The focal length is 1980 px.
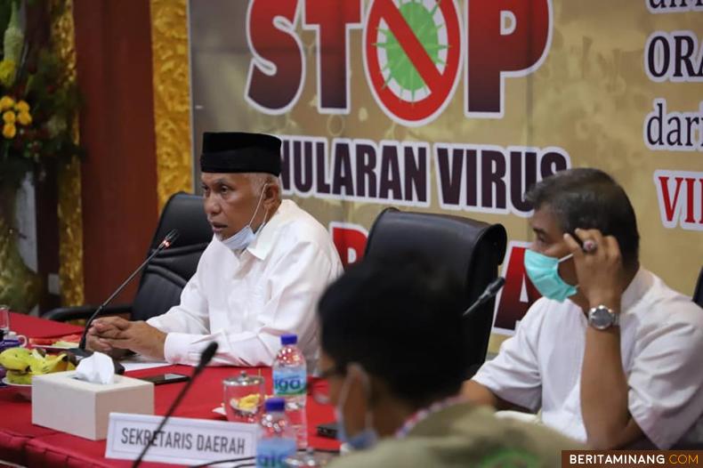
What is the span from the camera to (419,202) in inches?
318

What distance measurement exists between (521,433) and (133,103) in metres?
7.80

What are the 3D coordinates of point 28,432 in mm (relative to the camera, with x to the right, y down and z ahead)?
(-711, 438, 4374)

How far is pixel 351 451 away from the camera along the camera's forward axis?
258 cm

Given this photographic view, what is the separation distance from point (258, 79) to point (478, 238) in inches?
169

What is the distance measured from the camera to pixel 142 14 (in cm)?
1004

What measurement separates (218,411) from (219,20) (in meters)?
5.35

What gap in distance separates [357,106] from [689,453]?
478cm

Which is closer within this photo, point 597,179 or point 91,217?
point 597,179

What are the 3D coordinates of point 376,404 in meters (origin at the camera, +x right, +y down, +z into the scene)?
(0.03, 0.21, 2.47)

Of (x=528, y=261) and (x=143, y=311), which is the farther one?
(x=143, y=311)

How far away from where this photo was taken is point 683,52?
21.1ft

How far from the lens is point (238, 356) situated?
5.19 meters

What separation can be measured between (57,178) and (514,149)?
422 cm

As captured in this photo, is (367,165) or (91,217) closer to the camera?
(367,165)

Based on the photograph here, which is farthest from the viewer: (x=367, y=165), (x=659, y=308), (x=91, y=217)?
(x=91, y=217)

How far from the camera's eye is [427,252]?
17.5 feet

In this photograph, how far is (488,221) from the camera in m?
7.63

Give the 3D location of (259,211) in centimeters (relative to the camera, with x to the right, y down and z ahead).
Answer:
(-26, -7, 570)

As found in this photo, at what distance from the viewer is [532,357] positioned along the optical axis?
4.40 meters

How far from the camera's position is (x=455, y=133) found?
7.80 metres

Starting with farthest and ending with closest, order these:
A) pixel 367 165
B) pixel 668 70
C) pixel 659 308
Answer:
pixel 367 165
pixel 668 70
pixel 659 308

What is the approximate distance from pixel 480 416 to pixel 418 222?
2.97m
